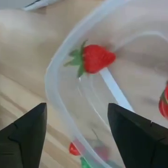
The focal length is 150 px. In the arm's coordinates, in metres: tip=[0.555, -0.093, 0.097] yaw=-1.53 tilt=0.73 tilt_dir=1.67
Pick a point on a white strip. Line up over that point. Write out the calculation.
White strip: pixel (114, 91)
Going straight down, the gripper lands at: (129, 78)
Gap right in the picture: about -0.014 m
Gap up in the picture: about -0.020 m
Picture right, in the arm's axes = (cos(yaw), sin(yaw)) = (cos(-1.53), sin(-1.53)) = (0.041, -0.999)
Picture up, in the arm's axes = (-sin(yaw), cos(yaw)) = (0.999, 0.041)
Move = gap right * picture right + gap up * picture up = -0.014 * (0.041, -0.999) + (-0.020) * (0.999, 0.041) = (-0.021, 0.013) m
Goal = tip + move = (0.555, -0.093) + (-0.021, 0.013) = (0.534, -0.080) m
Distance to move = sqrt((-0.021)^2 + 0.013^2) = 0.025 m
Already lined up (within 0.02 m)? 0.025 >= 0.02, so no
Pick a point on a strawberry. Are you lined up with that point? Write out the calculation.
Strawberry: pixel (93, 58)
Going straight down, the gripper lands at: (129, 78)
Gap right in the picture: about -0.030 m
Gap up in the picture: about 0.021 m
Picture right, in the arm's axes = (cos(yaw), sin(yaw)) = (cos(-1.53), sin(-1.53)) = (0.041, -0.999)
Picture up, in the arm's axes = (-sin(yaw), cos(yaw)) = (0.999, 0.041)
Move = gap right * picture right + gap up * picture up = -0.030 * (0.041, -0.999) + 0.021 * (0.999, 0.041) = (0.020, 0.031) m
Goal = tip + move = (0.555, -0.093) + (0.020, 0.031) = (0.575, -0.062) m
Distance to move = sqrt(0.020^2 + 0.031^2) = 0.037 m
Lined up (within 0.02 m)? 0.037 >= 0.02, so no
